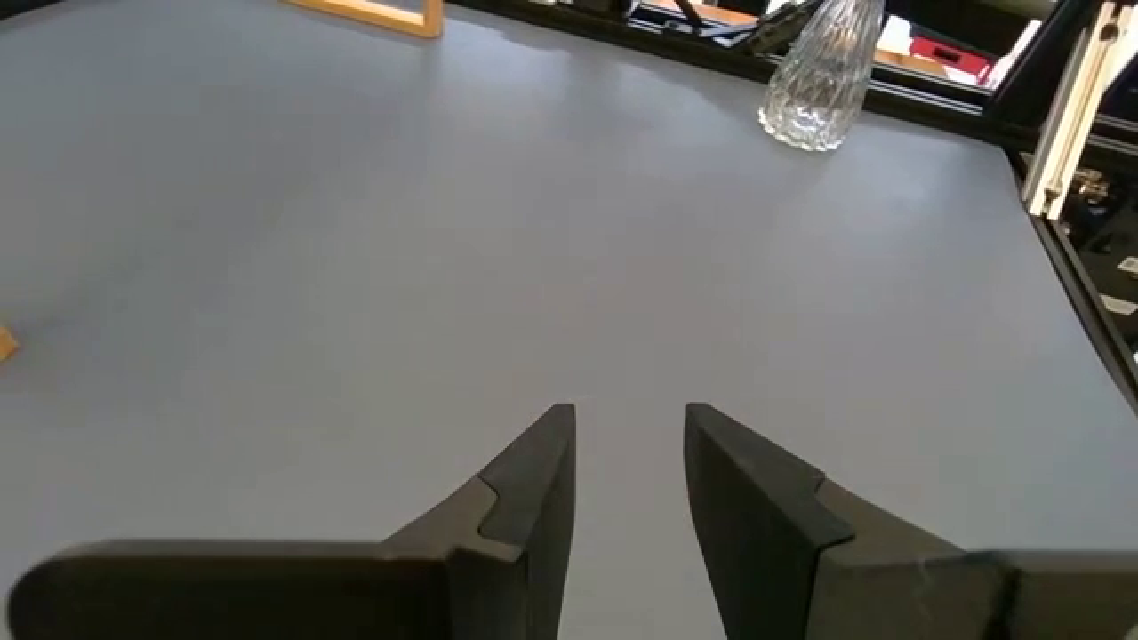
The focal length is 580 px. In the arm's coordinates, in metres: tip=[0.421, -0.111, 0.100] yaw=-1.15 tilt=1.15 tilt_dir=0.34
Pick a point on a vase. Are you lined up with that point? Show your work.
Vase: at (820, 82)
Where the gripper would land if lowered straight down: (550, 618)
Offset right in the picture: about 0.169 m
Offset up in the picture: about 0.336 m
Picture right, in the arm's axes = (cos(yaw), sin(yaw)) = (cos(-1.15), sin(-1.15)) = (0.408, -0.913)
Picture up, in the arm's axes = (-sin(yaw), cos(yaw)) = (0.913, 0.408)
Move = offset right * picture right + offset up * picture up = 0.169 * (0.408, -0.913) + 0.336 * (0.913, 0.408) = (0.376, -0.017) m
Goal = tip + move = (0.421, -0.111) + (0.376, -0.017) = (0.797, -0.128) m
Length of the move = sqrt(0.376^2 + (-0.017)^2) = 0.376 m
Lined up (within 0.02 m)? 0.376 >= 0.02, so no
